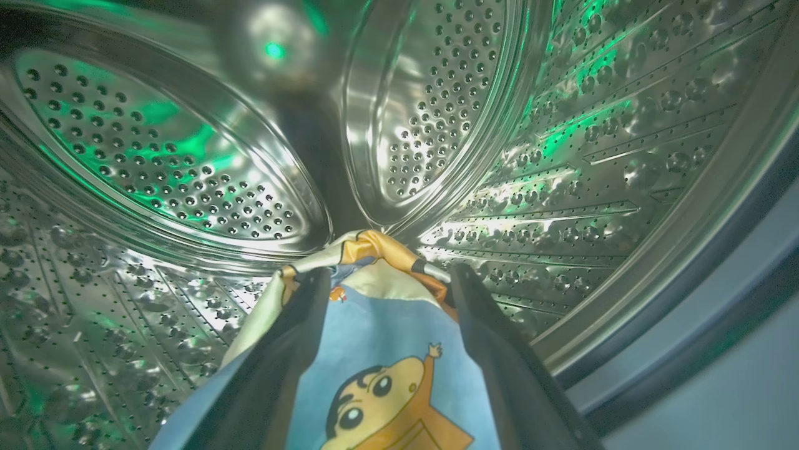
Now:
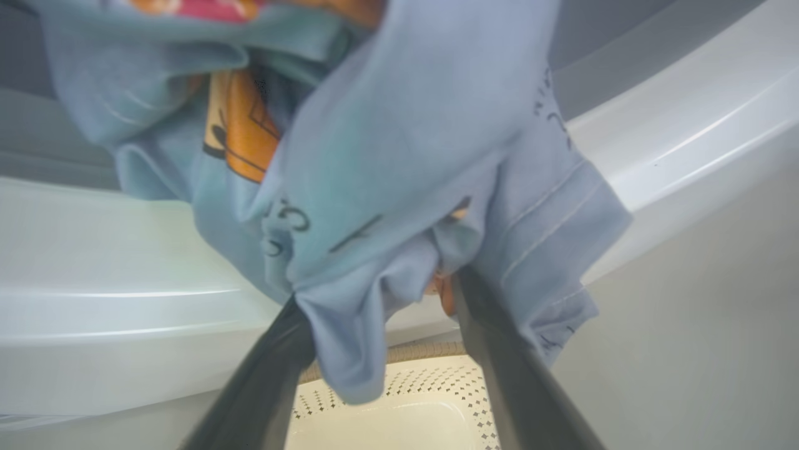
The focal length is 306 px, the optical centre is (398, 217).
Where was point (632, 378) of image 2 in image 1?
out of view
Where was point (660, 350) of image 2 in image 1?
out of view
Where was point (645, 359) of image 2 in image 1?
out of view
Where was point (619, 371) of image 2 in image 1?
out of view
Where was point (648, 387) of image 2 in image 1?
out of view
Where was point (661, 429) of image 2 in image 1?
out of view
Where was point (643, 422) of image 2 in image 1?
out of view
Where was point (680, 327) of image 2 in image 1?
out of view
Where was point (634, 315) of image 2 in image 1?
out of view
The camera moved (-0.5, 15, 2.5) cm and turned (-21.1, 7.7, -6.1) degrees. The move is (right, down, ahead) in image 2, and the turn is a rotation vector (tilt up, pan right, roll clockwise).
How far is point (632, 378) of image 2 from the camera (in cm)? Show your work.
Same point in image 1: out of view, so can't triangulate
Depth: about 38.0 cm
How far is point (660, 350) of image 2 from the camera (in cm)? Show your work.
Same point in image 1: out of view, so can't triangulate
Depth: about 40.7 cm
